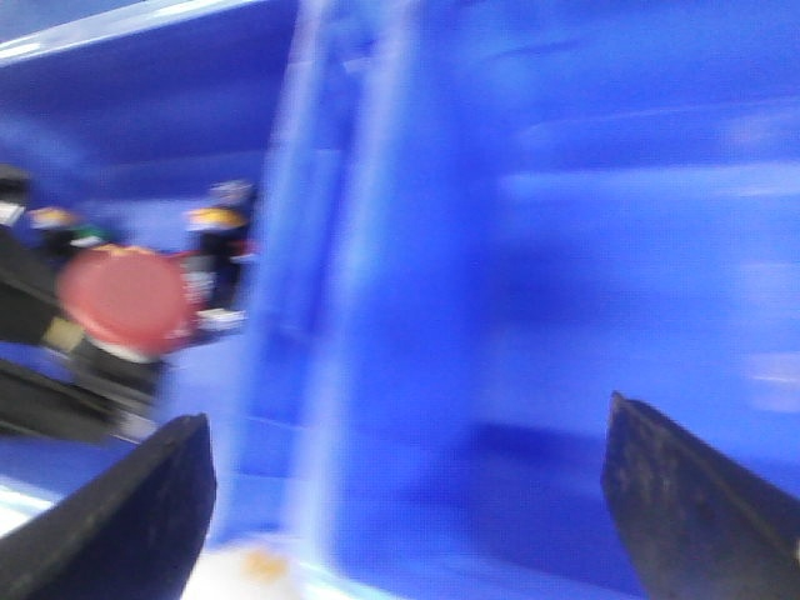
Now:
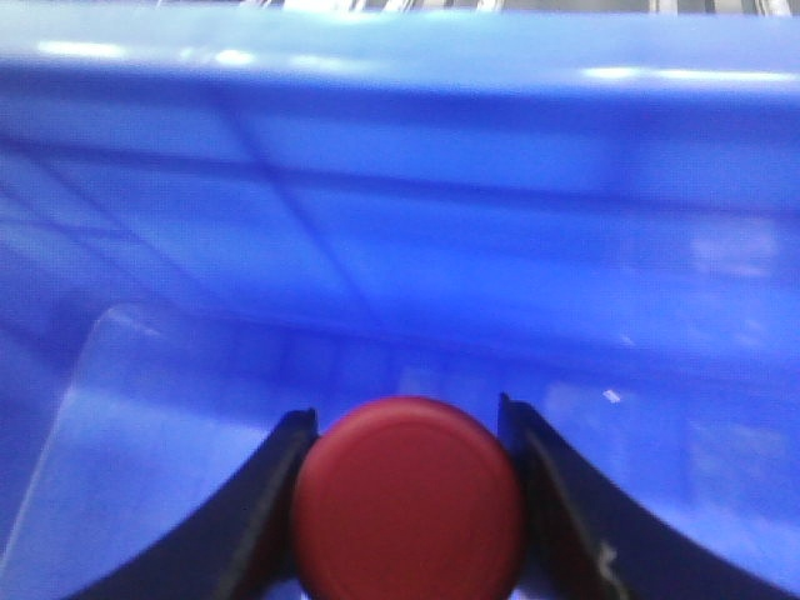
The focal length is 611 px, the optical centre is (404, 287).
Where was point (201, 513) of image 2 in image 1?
on the gripper
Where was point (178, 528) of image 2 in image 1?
on the gripper
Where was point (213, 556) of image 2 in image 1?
on the gripper
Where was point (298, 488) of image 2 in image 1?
on the gripper
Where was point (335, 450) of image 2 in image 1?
moved
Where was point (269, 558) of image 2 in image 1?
on the gripper
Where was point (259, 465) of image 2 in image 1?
on the gripper
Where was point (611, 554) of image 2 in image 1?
on the gripper
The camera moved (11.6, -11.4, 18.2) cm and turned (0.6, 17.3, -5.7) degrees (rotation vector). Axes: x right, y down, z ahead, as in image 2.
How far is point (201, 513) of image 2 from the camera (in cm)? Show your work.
Same point in image 1: it moves with the camera, so can't triangulate
Depth ≈ 8.1 cm
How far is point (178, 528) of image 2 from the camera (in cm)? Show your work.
Same point in image 1: it moves with the camera, so can't triangulate
Depth ≈ 7.8 cm
